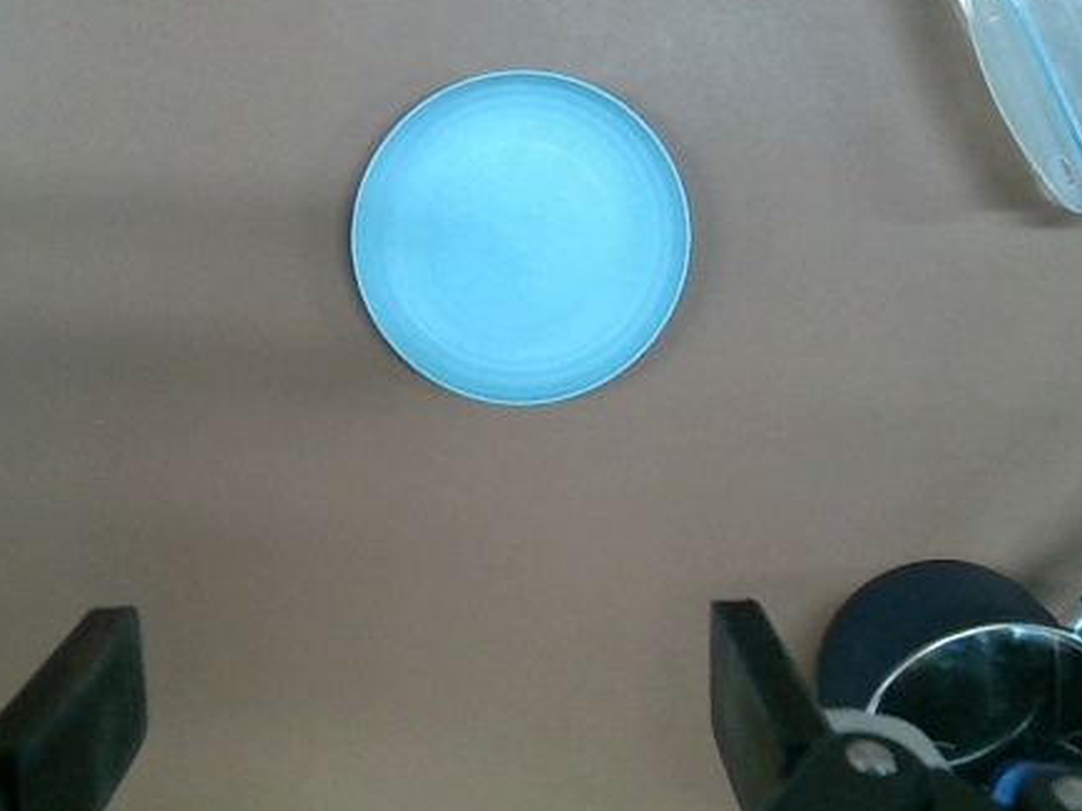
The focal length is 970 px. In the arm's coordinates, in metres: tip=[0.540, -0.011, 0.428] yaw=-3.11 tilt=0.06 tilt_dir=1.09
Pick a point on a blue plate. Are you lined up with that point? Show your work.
Blue plate: at (523, 230)
Where the gripper would land: (489, 245)
Error right in the image ≈ 0.021 m
Error up in the image ≈ 0.009 m
Image right, in the arm's axes = (cos(yaw), sin(yaw)) = (cos(-3.11), sin(-3.11)) = (-1.000, -0.032)
Image up, in the arm's axes = (-sin(yaw), cos(yaw)) = (0.032, -1.000)
Move = error right × image right + error up × image up = 0.021 × (-1.000, -0.032) + 0.009 × (0.032, -1.000) = (-0.021, -0.010) m
New position = tip + move = (0.540, -0.011) + (-0.021, -0.010) = (0.519, -0.021) m
Length of the move = √((-0.021)² + (-0.010)²) = 0.023 m
Lined up (within 0.02 m)? 0.023 ≥ 0.02, so no
